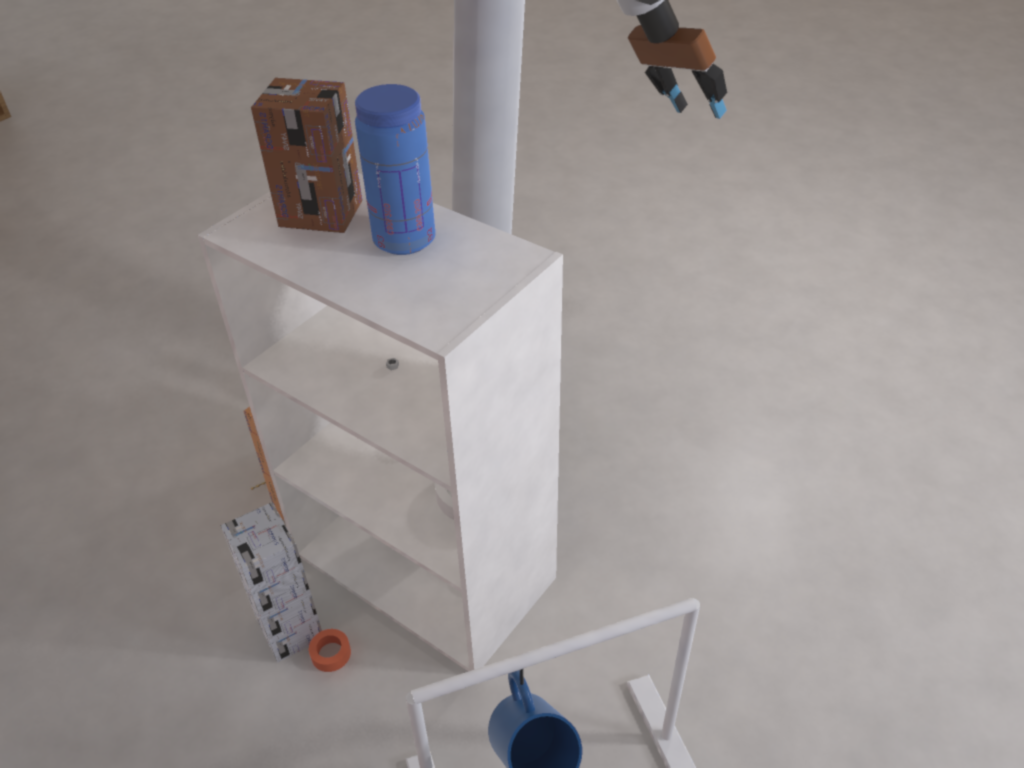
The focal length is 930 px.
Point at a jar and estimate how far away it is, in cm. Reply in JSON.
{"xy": [395, 168], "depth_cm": 83.8}
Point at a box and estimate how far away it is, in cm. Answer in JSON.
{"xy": [308, 153], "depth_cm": 88.1}
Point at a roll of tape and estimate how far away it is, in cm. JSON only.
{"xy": [334, 660], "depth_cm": 117.5}
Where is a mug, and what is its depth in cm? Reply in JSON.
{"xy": [536, 736], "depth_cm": 96.6}
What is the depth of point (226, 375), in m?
1.593
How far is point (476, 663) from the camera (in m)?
1.162
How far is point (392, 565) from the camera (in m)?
1.291
